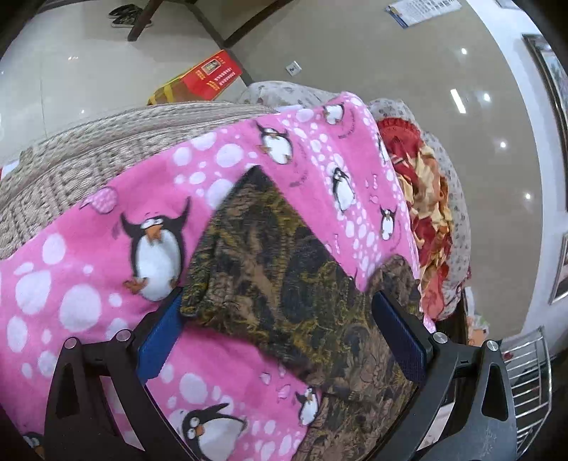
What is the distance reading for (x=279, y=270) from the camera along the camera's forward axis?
154 mm

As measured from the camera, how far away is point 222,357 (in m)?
0.110

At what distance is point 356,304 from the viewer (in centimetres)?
24.5

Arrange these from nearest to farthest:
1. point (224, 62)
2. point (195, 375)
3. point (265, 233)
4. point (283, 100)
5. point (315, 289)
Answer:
1. point (195, 375)
2. point (265, 233)
3. point (315, 289)
4. point (283, 100)
5. point (224, 62)

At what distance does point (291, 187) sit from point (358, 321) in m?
0.176

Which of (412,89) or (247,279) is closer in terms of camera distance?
(247,279)

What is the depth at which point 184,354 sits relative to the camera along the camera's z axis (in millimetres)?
91

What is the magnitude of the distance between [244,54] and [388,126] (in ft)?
3.753

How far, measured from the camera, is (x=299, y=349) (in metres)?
0.153

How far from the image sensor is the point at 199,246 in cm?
10.7

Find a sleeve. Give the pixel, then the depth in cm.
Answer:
[256, 255], 13.6 cm

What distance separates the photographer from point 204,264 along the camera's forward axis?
0.344ft

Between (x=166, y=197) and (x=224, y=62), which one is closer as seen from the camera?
(x=166, y=197)

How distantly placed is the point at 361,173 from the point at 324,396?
0.952 feet

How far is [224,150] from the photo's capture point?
5.55 inches

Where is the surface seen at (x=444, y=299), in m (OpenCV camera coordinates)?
(1.024, 0.424, 1.036)

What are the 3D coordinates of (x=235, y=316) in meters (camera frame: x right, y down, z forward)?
(-0.024, 0.044, 0.107)

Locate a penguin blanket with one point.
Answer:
[88, 283]

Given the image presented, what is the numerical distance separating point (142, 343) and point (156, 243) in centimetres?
4.9
